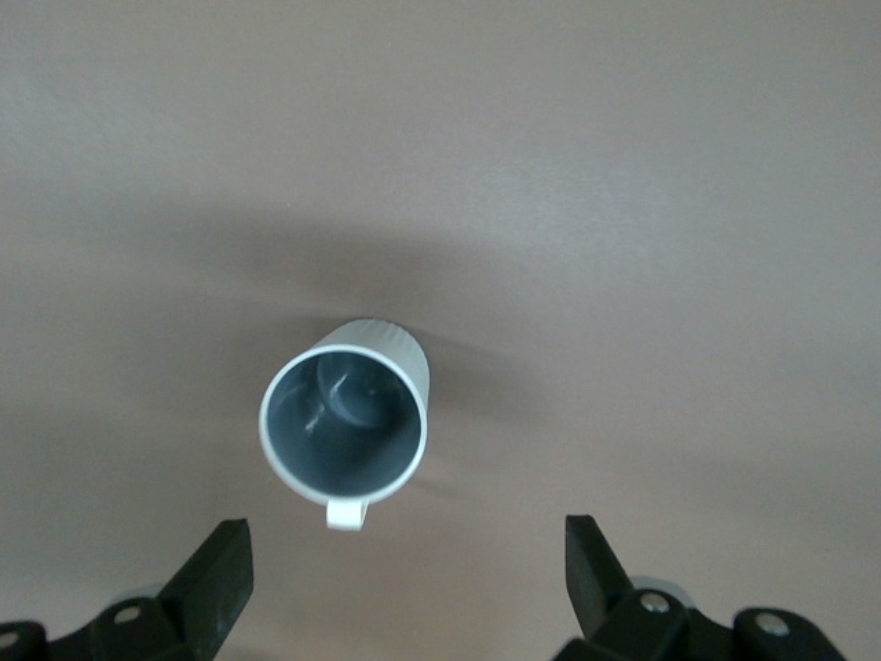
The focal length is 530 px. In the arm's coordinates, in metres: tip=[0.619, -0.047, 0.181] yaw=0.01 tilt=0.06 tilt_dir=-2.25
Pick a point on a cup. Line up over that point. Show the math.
Cup: pixel (344, 409)
Where the gripper would land: (434, 381)
Offset right in the picture ≈ -0.057 m
Offset up in the picture ≈ -0.017 m
Picture right, in the arm's axes = (cos(yaw), sin(yaw)) = (cos(0.01), sin(0.01)) = (1.000, 0.010)
Picture up, in the arm's axes = (-sin(yaw), cos(yaw)) = (-0.010, 1.000)
Move = offset right × picture right + offset up × picture up = -0.057 × (1.000, 0.010) + (-0.017) × (-0.010, 1.000) = (-0.057, -0.018) m
Target = tip + move = (0.619, -0.047) + (-0.057, -0.018) = (0.562, -0.065) m
Distance to move = √((-0.057)² + (-0.018)²) = 0.060 m
Lined up before moving (within 0.02 m)? 0.060 ≥ 0.02, so no
